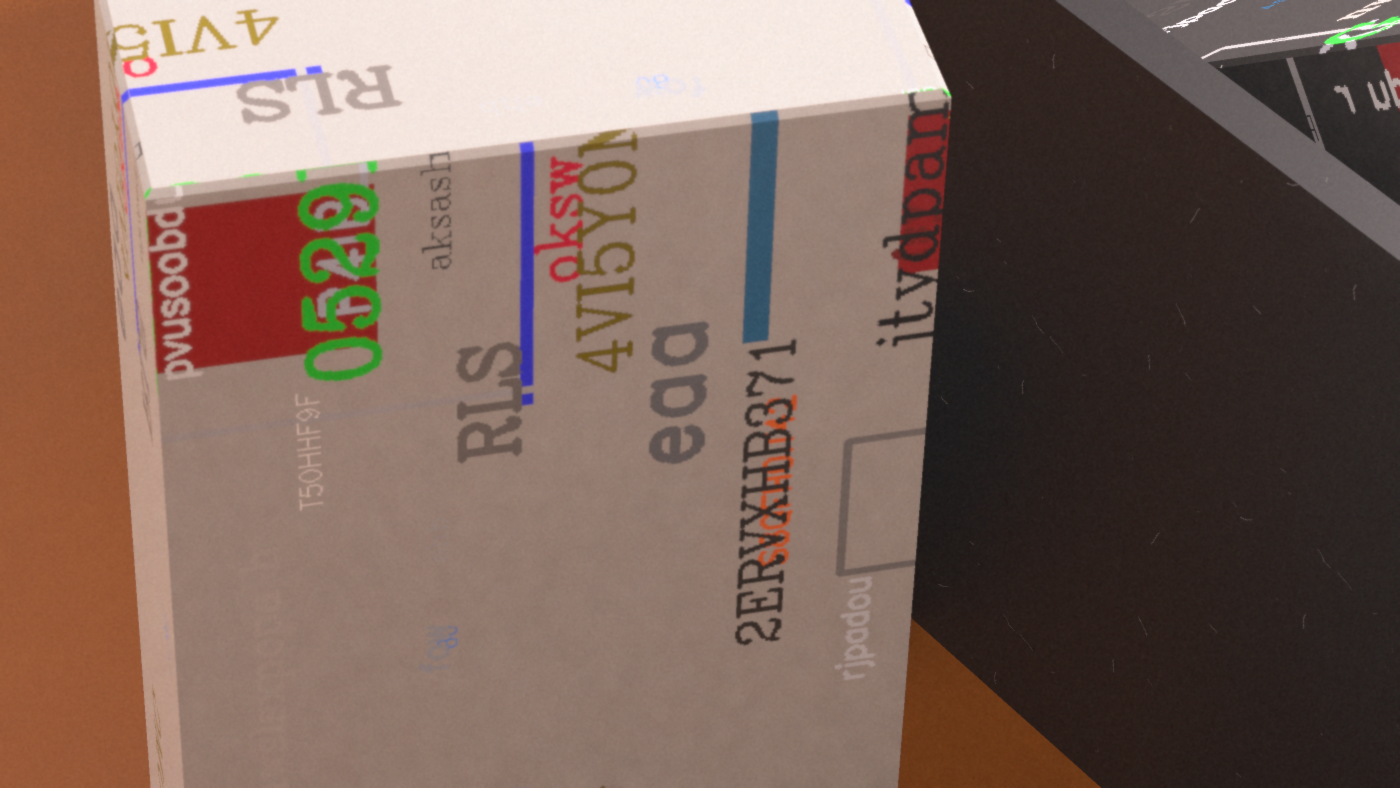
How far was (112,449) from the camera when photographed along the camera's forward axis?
0.703 metres

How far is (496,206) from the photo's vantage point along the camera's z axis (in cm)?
50.1

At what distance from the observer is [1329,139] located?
2.010 ft

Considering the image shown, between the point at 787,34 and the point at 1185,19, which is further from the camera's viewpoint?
the point at 1185,19

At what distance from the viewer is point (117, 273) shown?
541 mm

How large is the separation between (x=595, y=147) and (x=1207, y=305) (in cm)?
11.9

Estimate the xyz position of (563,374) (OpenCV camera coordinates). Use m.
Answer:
(-0.015, -0.002, 0.519)

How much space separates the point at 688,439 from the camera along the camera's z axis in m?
0.530

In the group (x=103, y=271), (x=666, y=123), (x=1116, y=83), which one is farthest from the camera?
(x=103, y=271)

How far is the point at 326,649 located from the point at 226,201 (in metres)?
0.067

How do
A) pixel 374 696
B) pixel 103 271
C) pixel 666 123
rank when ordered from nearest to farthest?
1. pixel 666 123
2. pixel 374 696
3. pixel 103 271

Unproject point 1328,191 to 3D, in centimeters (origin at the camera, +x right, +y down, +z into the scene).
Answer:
(7.4, -2.4, 56.5)

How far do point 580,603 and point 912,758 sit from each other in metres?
0.129

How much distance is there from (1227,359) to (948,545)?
83 millimetres

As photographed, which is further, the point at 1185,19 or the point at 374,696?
the point at 1185,19

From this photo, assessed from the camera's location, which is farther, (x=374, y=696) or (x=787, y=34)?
(x=374, y=696)

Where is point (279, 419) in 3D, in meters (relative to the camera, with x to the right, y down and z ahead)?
(-0.045, 0.003, 0.514)

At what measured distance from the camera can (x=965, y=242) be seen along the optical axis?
2.068ft

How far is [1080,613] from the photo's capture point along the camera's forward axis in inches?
25.36

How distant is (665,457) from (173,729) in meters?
0.068

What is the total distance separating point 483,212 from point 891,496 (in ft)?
0.222

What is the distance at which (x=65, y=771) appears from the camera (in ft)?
2.149

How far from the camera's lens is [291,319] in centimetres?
50.5
